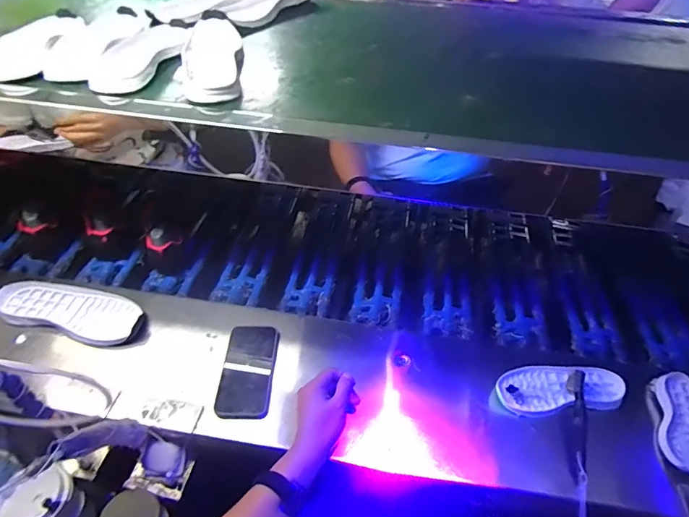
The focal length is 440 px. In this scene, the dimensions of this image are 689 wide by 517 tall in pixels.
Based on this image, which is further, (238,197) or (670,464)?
(238,197)

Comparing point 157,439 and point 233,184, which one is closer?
point 157,439

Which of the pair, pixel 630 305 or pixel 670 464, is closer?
pixel 670 464

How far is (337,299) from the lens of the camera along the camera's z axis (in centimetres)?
112.2

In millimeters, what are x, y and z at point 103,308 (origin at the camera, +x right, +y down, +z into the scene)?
(-447, 93, 826)

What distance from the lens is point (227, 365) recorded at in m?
0.733

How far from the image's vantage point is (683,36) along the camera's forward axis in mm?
991

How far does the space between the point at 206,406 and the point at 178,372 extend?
90mm

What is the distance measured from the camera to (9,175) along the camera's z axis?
3.695ft

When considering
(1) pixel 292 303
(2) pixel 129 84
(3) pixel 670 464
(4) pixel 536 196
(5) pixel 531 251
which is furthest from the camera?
(4) pixel 536 196

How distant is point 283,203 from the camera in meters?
1.150

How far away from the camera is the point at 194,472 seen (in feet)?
2.228

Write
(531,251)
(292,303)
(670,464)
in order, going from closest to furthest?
(670,464)
(292,303)
(531,251)

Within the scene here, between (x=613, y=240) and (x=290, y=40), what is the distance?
3.242ft

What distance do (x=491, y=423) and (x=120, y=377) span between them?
60.6 cm

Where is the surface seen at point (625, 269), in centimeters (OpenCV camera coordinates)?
(75.9, 3.0, 115.9)

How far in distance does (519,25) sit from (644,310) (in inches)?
29.03

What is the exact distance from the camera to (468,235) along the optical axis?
108.8 cm

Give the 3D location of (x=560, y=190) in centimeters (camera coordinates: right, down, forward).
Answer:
(59.9, -18.8, 119.6)

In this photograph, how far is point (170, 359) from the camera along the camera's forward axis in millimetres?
756

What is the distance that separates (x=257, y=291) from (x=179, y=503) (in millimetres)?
403

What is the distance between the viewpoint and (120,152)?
4.010ft

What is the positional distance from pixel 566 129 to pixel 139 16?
923mm
